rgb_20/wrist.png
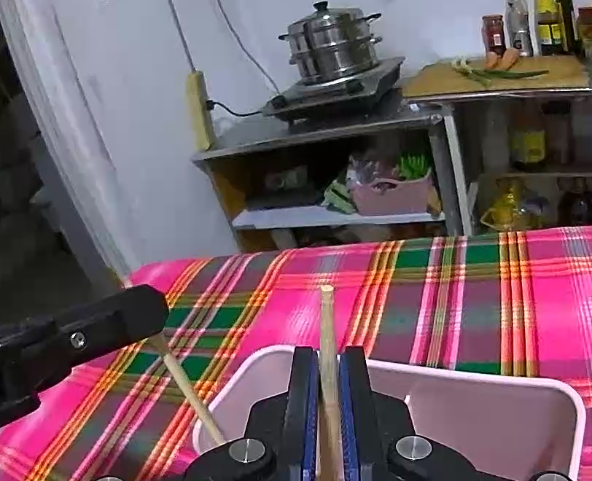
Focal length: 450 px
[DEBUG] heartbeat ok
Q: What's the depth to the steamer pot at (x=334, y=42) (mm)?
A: 1112 mm, roughly.
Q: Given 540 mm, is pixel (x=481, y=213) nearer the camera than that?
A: no
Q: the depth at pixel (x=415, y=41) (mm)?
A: The depth is 1291 mm.
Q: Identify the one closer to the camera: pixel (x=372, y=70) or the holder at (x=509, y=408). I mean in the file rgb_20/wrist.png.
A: Going with the holder at (x=509, y=408).
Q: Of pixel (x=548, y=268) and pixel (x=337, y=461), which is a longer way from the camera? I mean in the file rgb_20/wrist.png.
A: That would be pixel (x=548, y=268).
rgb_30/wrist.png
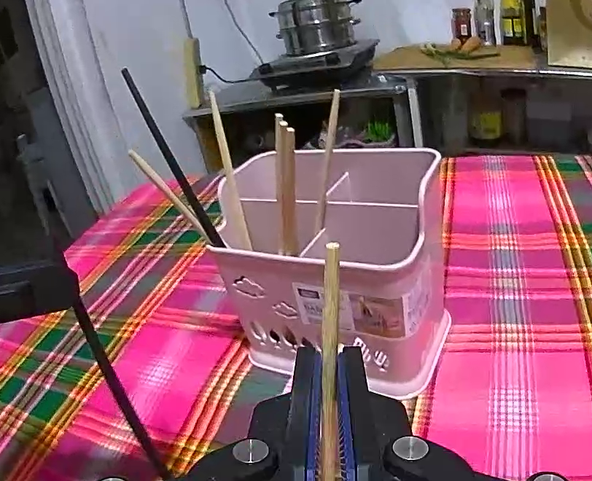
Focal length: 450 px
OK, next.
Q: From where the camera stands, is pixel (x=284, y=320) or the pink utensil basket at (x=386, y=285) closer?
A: The pink utensil basket at (x=386, y=285), I think.
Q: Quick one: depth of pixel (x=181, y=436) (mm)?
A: Around 295 mm.
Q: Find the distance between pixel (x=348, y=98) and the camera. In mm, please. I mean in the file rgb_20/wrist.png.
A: Its depth is about 1043 mm.
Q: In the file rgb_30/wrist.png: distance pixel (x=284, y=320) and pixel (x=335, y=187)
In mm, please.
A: Close to 97 mm.
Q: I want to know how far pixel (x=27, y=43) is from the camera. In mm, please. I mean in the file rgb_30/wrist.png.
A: I'd estimate 2270 mm.
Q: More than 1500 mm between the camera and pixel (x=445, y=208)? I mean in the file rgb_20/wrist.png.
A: no
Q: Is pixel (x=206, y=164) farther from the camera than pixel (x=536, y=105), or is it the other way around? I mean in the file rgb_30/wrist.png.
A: pixel (x=206, y=164)
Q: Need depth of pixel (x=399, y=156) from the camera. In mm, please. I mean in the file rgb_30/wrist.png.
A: It's about 295 mm away.
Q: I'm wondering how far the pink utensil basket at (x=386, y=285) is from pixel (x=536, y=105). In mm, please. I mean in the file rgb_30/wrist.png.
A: roughly 1325 mm
